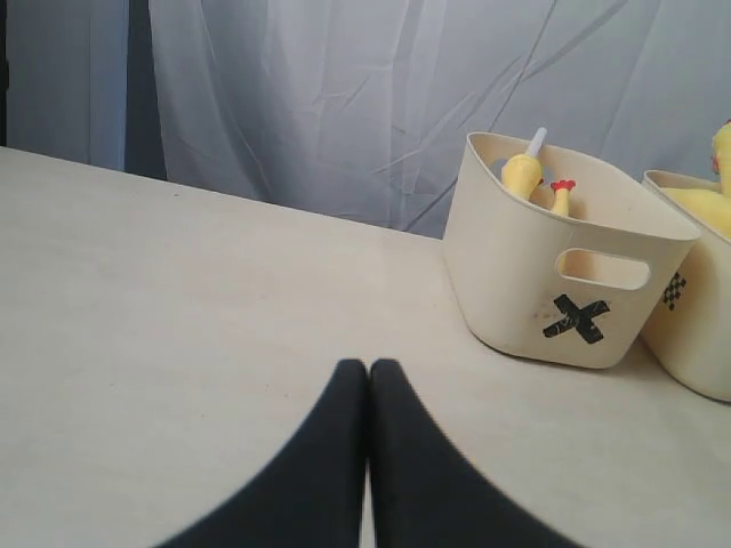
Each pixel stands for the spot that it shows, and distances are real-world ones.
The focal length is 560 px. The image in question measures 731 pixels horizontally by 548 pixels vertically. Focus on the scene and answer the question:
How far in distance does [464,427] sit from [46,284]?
13.56 inches

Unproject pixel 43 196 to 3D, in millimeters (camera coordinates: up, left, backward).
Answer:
(52, 325, -576)

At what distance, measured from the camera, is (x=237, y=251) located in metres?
0.566

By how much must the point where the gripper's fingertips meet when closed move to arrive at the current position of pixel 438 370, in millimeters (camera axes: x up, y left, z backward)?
(-70, -59, -346)

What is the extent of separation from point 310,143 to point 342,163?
56 millimetres

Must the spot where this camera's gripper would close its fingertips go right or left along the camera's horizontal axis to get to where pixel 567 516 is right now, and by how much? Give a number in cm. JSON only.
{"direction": "right", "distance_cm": 12.8}

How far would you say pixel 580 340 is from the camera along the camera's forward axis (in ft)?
1.618

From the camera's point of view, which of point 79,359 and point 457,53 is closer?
point 79,359

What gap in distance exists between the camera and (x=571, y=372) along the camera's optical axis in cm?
50.7

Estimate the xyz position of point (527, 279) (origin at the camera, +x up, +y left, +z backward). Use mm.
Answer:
(-26, -135, -467)

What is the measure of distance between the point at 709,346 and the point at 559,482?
0.694 feet

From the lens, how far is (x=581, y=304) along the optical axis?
0.472m

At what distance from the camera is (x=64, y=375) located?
1.230ft

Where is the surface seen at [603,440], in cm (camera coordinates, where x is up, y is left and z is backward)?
(-14.7, -18.4, -43.6)

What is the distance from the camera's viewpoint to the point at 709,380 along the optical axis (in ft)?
1.647

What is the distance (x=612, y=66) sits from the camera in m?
0.735

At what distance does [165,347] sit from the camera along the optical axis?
16.46 inches

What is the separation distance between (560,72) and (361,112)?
0.269 metres

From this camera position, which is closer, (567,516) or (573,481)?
(567,516)

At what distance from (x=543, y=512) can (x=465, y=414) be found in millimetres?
85

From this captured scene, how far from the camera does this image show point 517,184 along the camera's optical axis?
573 millimetres

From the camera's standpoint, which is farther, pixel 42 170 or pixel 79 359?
pixel 42 170

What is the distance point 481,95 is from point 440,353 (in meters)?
0.418

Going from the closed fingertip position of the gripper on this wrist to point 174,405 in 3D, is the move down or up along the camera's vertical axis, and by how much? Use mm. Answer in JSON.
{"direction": "down", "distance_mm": 72}

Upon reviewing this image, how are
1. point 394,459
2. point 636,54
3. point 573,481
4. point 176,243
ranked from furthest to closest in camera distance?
1. point 636,54
2. point 176,243
3. point 573,481
4. point 394,459

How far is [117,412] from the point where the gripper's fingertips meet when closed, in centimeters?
29.3

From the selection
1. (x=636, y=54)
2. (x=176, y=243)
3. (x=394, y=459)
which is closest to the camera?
(x=394, y=459)
